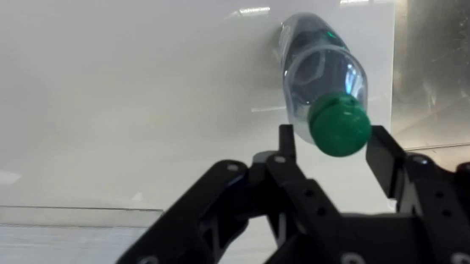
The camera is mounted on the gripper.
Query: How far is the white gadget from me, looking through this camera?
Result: There isn't a white gadget in this view.
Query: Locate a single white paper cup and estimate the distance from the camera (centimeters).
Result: The camera can't see the single white paper cup from here.
Query: Point to a green cap.
Result: (340, 128)
